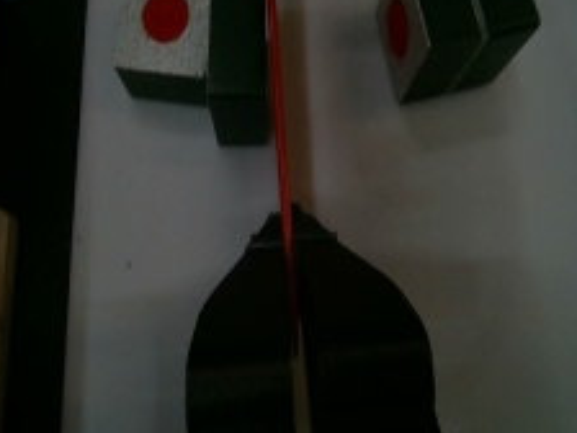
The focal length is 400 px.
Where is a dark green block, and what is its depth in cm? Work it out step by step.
Location: (238, 81)
Edge pixels: (209, 61), (266, 61)
Apparent size = 266 - 209 = 57 px
Physical size ~ 1.8 cm
Depth = focal length * physical size / apparent size = 400 * 1.8 / 57 = 12.6 cm
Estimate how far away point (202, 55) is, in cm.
13.5
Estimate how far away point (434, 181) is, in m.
0.15
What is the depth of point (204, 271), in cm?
14.0
